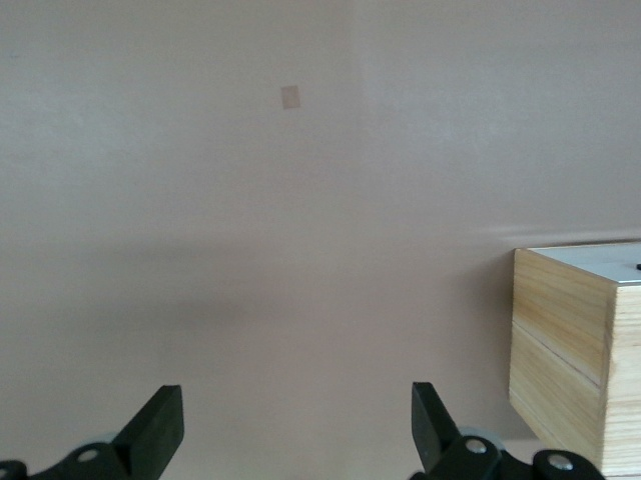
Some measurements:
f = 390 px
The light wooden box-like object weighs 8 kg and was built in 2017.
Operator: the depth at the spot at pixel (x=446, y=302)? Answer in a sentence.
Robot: That's 59 centimetres.
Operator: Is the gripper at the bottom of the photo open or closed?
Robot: It is open.
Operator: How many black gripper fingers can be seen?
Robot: Two
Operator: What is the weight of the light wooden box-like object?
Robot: 8 kg
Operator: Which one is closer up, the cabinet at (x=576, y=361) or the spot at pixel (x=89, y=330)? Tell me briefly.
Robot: The cabinet at (x=576, y=361).
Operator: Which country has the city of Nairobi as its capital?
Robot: Nairobi is the capital of Kenya.
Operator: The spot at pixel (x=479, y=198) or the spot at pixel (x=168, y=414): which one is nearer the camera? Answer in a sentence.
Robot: The spot at pixel (x=168, y=414) is nearer the lens.
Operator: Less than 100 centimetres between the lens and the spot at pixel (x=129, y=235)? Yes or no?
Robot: yes
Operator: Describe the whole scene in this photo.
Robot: Two black gripper fingers reach in from the bottom corners, in front of a plain, pale greyish surface with soft shadows. On the right is a light wooden box-like object with a pale top, partly cut off by the edge of the photo. A small, slightly darker square mark sits on the surface near the top.
